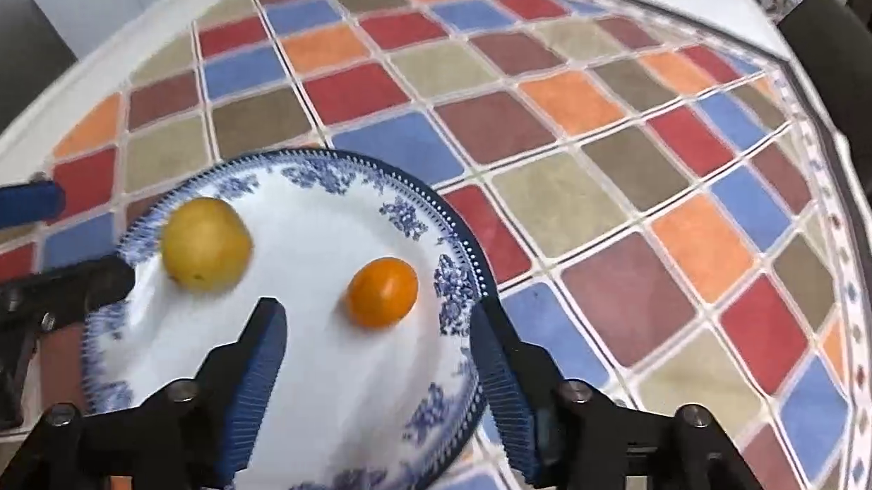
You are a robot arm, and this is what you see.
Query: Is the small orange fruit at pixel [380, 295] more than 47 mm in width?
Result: No
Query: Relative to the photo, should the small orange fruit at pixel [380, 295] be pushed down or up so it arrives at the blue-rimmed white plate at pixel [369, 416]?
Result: Down
